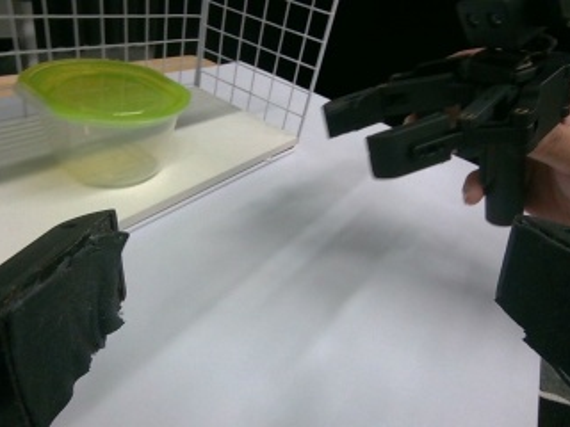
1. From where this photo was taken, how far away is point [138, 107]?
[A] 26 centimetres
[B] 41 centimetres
A
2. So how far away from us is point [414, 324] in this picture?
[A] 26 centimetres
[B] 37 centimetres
A
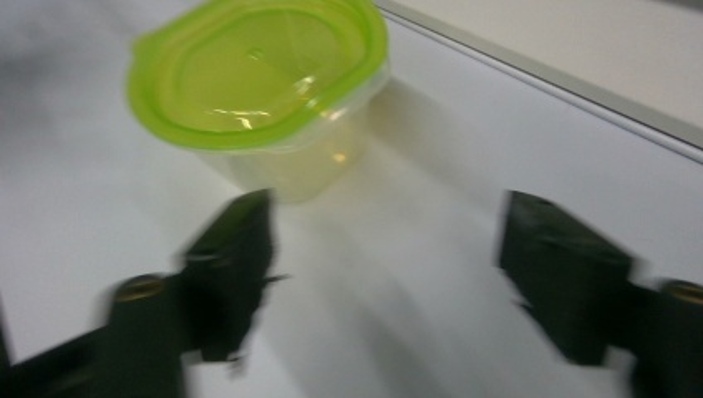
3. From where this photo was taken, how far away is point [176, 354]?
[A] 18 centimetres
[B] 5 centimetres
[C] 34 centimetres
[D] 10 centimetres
B
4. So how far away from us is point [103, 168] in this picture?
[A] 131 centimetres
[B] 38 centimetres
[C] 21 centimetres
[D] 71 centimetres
C
